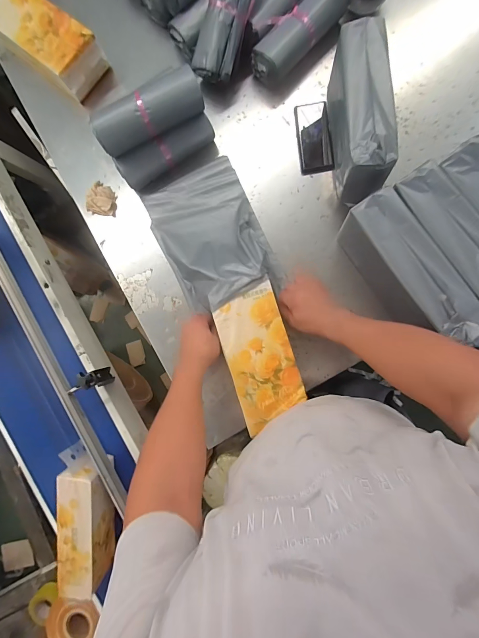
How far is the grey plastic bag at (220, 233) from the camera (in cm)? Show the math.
Opposite edges: (214, 158), (276, 291)
Real size ≈ 32.5 cm
Size in pixels = √((276 - 214)² + (291 - 158)²) = 147 px
Focal length ≈ 310 px
Depth = focal length × real size / size in pixels = 310 × 32.5 / 147 = 68.5 cm
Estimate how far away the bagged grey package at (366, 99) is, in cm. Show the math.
Opposite edges: (353, 20), (369, 195)
Real size ≈ 37.0 cm
Size in pixels = √((369 - 353)² + (195 - 20)²) = 176 px
Depth = focal length × real size / size in pixels = 310 × 37.0 / 176 = 65.2 cm
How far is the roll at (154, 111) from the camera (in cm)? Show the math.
Opposite edges: (95, 138), (199, 83)
Real size ≈ 24.9 cm
Size in pixels = √((199 - 95)² + (138 - 83)²) = 118 px
Depth = focal length × real size / size in pixels = 310 × 24.9 / 118 = 65.4 cm
